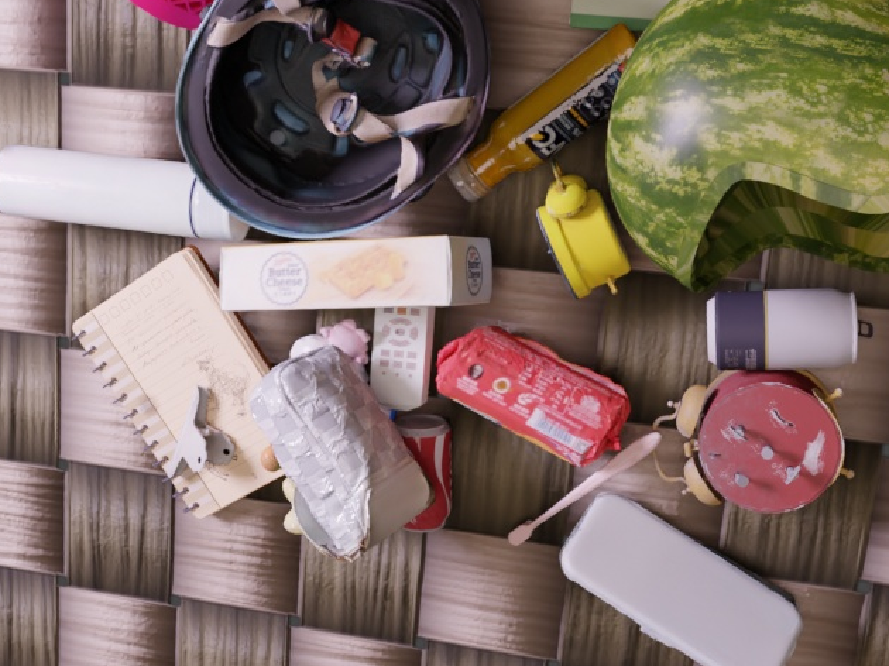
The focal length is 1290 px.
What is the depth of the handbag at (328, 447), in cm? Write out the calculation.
Opposite edges: (295, 342), (405, 525)
True size across the line of sight ≈ 18.2 cm
Size in the image = √((405 − 295)² + (525 − 342)²) = 214 px
Distance from the camera = focal length × true size ÷ size in the image = 1290 × 18.2 ÷ 214 = 109.7 cm
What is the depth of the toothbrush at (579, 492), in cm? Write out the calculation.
Opposite edges: (507, 541), (660, 435)
True size across the line of sight ≈ 16.1 cm
Size in the image = √((660 − 507)² + (541 − 435)²) = 186 px
Distance from the camera = focal length × true size ÷ size in the image = 1290 × 16.1 ÷ 186 = 111.7 cm
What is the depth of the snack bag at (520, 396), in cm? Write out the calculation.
Opposite edges: (440, 350), (621, 446)
True size across the line of sight ≈ 17.5 cm
Size in the image = √((621 − 440)² + (446 − 350)²) = 205 px
Distance from the camera = focal length × true size ÷ size in the image = 1290 × 17.5 ÷ 205 = 110.1 cm
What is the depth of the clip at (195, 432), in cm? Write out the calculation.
Opposite edges: (208, 388), (173, 478)
True size across the line of sight ≈ 8.8 cm
Size in the image = √((208 − 173)² + (478 − 388)²) = 97 px
Distance from the camera = focal length × true size ÷ size in the image = 1290 × 8.8 ÷ 97 = 117.0 cm
